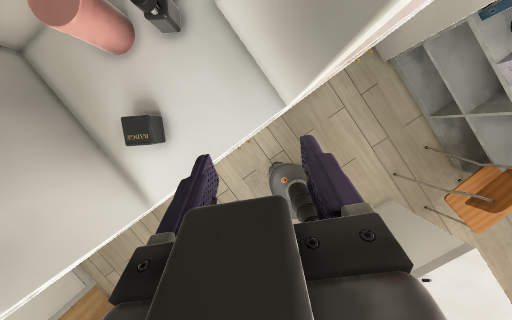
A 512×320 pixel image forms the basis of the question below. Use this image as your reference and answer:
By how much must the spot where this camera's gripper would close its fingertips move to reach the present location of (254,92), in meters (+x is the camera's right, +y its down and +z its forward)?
(-0.003, -0.095, 0.114)

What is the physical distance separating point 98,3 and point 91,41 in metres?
0.04

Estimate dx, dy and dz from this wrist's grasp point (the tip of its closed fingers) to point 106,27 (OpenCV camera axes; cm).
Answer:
(-17.7, -15.5, 6.8)

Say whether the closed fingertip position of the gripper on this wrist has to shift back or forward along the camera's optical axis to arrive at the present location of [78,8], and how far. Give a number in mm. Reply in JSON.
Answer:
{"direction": "forward", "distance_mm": 33}

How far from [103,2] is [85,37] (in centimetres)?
4.5

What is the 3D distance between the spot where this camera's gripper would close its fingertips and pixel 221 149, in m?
0.14

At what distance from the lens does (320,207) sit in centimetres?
11.6

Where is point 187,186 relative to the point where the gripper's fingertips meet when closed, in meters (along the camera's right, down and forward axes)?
(-0.044, 0.017, -0.037)

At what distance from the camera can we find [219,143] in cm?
28.8

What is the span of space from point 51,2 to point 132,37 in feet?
0.27

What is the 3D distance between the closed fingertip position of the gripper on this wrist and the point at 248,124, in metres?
0.13

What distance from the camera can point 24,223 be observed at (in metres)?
0.17

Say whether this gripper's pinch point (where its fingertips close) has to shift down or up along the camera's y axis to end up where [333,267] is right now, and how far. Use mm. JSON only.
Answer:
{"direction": "down", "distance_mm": 32}

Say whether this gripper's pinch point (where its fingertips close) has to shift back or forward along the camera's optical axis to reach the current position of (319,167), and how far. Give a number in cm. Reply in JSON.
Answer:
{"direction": "back", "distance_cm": 4.7}

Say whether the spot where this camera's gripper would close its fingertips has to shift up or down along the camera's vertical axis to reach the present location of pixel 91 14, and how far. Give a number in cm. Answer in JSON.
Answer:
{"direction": "up", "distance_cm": 15.4}

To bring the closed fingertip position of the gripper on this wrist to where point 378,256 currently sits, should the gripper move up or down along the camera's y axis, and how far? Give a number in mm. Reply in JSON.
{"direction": "down", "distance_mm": 29}

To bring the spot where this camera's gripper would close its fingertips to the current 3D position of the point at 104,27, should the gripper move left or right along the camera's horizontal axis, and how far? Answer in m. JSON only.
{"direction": "left", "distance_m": 0.177}

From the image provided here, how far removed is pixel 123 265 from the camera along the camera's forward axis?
2.08 m

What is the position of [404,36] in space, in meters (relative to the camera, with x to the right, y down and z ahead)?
(0.991, -0.824, 1.282)

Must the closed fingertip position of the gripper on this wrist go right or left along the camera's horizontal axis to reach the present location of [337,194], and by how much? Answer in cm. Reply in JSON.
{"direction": "right", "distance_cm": 3.8}
